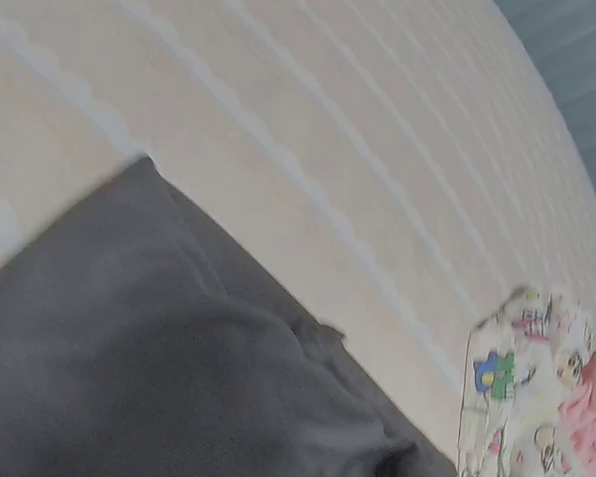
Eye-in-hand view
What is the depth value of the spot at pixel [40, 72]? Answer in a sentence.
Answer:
It's roughly 16.9 cm from the lens.
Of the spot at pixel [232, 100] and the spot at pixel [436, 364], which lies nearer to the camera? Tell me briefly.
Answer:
The spot at pixel [232, 100], I think.
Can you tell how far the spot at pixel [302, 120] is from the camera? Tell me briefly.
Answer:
Approximately 26.8 cm.
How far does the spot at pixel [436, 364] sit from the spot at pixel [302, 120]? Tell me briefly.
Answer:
Approximately 22.1 cm.
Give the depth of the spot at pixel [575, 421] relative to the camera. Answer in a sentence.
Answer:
It's 32.5 cm away.
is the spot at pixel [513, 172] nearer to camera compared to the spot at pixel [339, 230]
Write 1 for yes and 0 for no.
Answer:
0
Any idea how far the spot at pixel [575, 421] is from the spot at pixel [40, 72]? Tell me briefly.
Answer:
About 56.8 cm apart.
